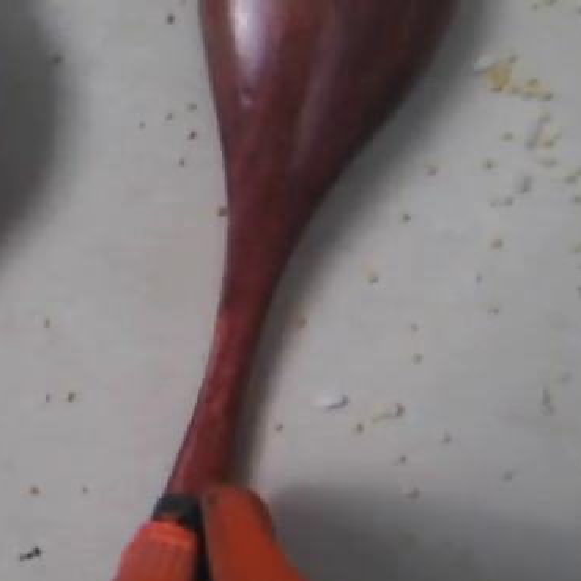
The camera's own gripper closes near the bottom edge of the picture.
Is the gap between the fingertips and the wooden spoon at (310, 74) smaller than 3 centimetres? No.
